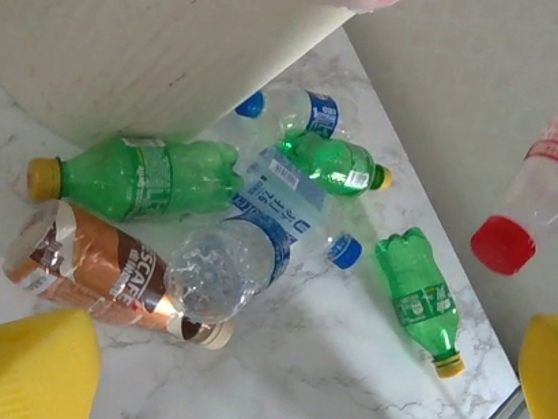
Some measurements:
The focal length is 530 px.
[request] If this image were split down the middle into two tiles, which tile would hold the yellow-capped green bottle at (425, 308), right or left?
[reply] right
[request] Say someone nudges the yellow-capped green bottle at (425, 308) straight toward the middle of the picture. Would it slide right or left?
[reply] left
